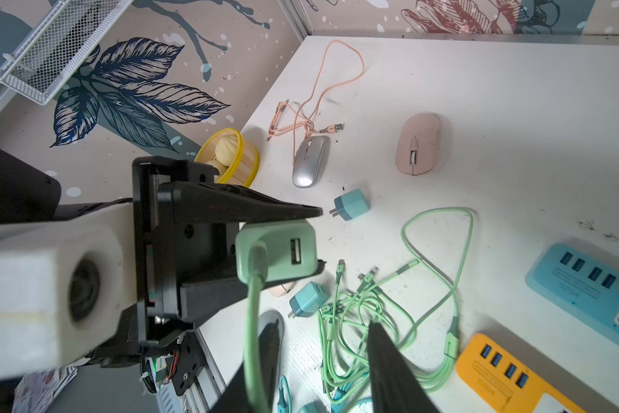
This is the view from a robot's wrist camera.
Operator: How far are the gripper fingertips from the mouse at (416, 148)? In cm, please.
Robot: ~32.5 cm
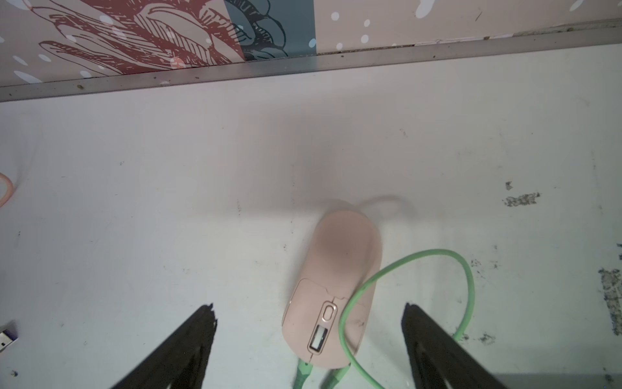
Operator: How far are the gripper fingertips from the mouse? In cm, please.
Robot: ~7.7 cm
